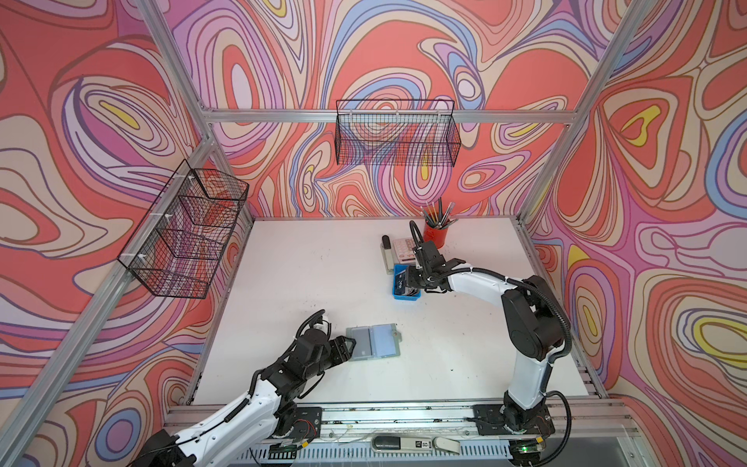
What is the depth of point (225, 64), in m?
0.821
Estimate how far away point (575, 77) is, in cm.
85.7
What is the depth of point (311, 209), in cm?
125.1
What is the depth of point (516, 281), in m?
0.561
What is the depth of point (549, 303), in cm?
52.9
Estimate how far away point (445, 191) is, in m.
1.190
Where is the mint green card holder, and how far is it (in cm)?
(376, 341), 88.5 cm
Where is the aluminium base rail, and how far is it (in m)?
(418, 430), 0.738 m
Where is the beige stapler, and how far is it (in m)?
(386, 241), 1.093 m
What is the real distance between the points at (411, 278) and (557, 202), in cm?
65.2
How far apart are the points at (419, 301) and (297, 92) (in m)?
0.784
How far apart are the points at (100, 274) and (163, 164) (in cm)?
32.7
